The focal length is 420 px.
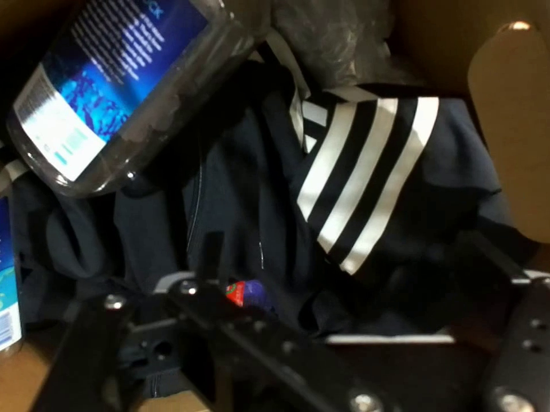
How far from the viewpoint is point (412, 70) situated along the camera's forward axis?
0.270 metres

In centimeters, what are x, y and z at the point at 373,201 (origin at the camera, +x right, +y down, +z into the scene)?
(5.0, -0.2, 21.4)

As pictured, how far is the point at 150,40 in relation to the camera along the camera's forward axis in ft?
0.551

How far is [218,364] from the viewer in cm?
9.6

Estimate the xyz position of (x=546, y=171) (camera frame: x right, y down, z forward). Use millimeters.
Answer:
(119, -15, 188)

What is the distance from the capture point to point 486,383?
0.249ft

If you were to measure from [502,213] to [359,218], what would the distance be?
0.070 meters

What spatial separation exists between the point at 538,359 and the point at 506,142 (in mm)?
131

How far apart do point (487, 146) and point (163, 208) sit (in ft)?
0.613

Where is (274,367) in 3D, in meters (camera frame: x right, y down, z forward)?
(0.000, 0.031, 0.081)

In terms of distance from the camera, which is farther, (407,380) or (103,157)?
(103,157)

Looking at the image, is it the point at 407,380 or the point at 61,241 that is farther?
the point at 61,241

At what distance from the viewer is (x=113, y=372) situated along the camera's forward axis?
0.276 feet

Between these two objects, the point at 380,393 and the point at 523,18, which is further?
the point at 523,18

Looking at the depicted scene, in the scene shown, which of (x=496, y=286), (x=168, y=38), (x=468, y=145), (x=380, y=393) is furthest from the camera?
(x=468, y=145)

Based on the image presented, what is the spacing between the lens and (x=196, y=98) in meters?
0.199

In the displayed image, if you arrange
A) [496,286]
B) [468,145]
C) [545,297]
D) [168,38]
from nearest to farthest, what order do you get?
[545,297] < [496,286] < [168,38] < [468,145]

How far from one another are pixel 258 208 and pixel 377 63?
0.119 metres

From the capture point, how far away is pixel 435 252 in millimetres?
229

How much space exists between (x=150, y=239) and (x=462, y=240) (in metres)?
0.190

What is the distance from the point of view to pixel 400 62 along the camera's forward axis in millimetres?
273

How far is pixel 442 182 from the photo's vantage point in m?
0.213

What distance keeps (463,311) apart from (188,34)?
0.202 meters
